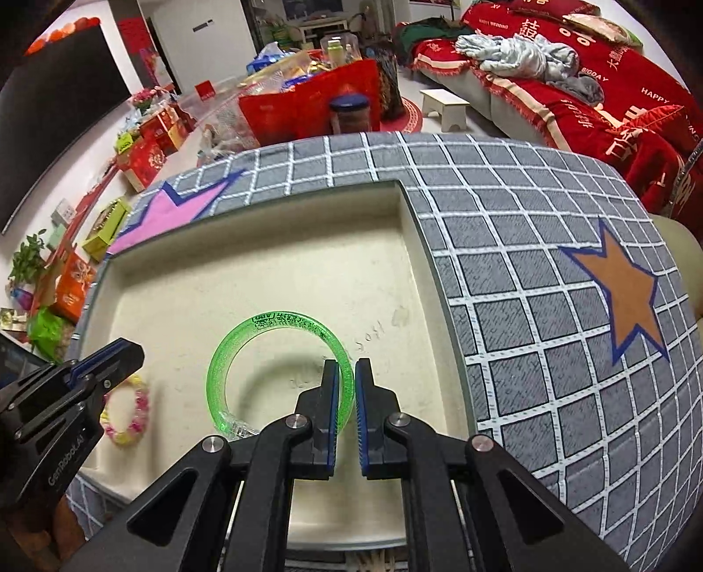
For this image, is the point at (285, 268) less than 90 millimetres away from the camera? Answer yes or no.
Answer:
no
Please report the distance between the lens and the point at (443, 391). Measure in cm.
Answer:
13.3 centimetres
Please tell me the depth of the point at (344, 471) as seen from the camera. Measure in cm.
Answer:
12.1 centimetres
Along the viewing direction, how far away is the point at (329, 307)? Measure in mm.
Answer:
170 millimetres
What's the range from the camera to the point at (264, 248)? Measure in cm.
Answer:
20.2 centimetres
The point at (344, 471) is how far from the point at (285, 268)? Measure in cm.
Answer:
13.8 centimetres
